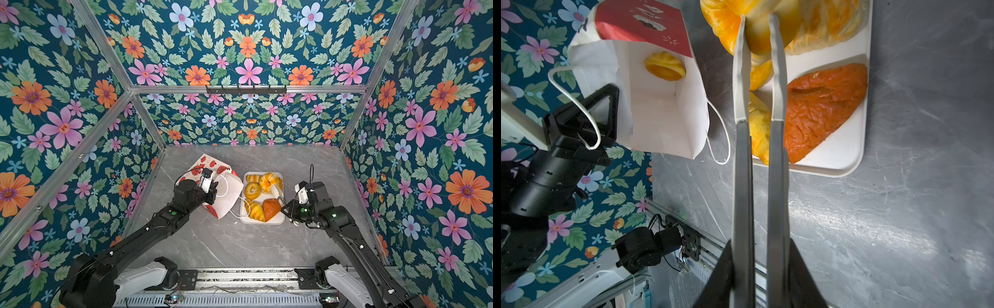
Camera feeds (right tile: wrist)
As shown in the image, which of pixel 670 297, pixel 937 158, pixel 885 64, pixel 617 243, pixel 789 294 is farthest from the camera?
pixel 670 297

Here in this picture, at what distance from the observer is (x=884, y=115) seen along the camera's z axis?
0.664 feet

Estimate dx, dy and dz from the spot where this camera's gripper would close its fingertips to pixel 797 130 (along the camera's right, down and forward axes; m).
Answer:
(0.050, -0.072, 0.126)

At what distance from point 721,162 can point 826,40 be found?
11.52 inches

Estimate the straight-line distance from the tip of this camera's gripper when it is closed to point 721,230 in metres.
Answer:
0.349

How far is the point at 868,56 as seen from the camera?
0.202 metres

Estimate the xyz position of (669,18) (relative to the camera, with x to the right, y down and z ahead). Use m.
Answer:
(-0.156, -0.215, 0.302)

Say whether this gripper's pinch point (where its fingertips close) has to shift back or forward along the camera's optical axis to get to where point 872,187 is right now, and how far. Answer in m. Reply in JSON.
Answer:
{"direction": "forward", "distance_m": 0.118}

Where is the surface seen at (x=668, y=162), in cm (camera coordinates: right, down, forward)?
(-30.0, 4.2, 57.7)

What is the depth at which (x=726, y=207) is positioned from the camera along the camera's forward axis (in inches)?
15.36

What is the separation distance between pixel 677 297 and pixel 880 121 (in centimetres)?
71.5

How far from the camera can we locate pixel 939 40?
172mm

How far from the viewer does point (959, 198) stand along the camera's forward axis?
167 mm

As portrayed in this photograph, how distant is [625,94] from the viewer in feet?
0.905

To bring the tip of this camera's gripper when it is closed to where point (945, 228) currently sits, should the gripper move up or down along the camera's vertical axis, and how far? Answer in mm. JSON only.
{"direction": "down", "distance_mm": 25}

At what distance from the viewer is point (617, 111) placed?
0.274 m

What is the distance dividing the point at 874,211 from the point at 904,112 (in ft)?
0.374

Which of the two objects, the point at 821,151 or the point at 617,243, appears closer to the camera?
the point at 821,151

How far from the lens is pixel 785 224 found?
78mm

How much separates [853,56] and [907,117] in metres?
0.093

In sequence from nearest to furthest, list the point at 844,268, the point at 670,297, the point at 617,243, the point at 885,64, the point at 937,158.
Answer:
the point at 937,158, the point at 885,64, the point at 844,268, the point at 617,243, the point at 670,297

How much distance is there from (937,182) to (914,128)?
55 millimetres

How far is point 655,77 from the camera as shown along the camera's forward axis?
41.6cm

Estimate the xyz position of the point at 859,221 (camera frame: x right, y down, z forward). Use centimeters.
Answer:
(13.0, 8.7, 22.2)

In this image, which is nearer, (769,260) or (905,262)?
(769,260)

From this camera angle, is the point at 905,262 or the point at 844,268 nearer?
the point at 905,262

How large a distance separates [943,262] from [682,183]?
0.537 meters
